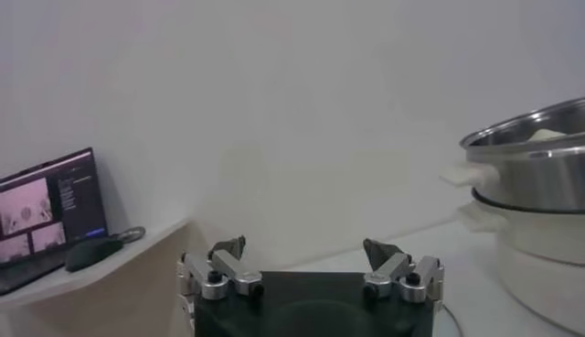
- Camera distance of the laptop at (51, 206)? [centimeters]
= 81.0
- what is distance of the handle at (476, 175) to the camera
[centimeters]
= 33.6
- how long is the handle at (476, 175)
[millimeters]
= 64
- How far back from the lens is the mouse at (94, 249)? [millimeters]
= 545
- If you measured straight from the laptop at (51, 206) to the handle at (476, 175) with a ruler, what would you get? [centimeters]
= 98.6
